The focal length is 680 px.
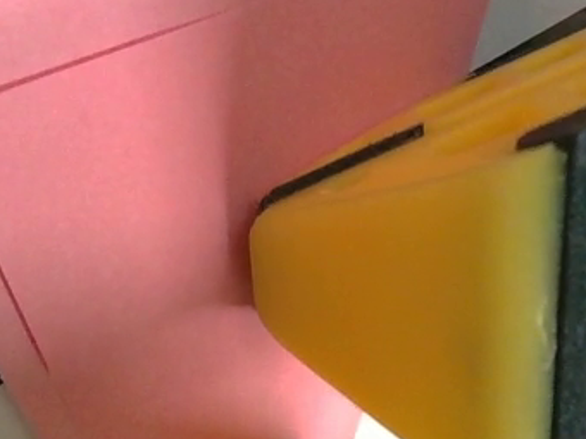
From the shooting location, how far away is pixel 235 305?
0.281ft

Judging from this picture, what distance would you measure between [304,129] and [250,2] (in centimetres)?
1.7

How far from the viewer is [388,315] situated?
65mm

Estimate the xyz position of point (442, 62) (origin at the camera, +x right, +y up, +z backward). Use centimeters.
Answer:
(2.2, 2.3, -10.3)

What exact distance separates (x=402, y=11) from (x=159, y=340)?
0.06m

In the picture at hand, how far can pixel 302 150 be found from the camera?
8.9 centimetres

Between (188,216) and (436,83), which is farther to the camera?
(436,83)

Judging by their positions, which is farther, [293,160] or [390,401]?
[293,160]

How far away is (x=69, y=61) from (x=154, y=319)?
1.18 inches

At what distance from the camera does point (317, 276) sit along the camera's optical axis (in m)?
0.07

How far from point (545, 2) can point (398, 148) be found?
5.8cm

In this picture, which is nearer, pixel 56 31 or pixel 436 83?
pixel 56 31

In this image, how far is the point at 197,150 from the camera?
0.08 metres

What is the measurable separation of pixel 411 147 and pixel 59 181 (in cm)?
3.7

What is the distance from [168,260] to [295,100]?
0.03 metres

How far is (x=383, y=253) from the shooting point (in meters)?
0.06

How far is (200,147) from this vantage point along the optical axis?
0.08m

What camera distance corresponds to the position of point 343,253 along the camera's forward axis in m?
0.07

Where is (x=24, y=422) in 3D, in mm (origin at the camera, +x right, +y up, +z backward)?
(-29, -22, -72)

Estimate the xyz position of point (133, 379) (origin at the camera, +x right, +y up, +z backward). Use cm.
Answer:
(-1.9, -1.9, -7.8)

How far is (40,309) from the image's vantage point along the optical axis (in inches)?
2.82
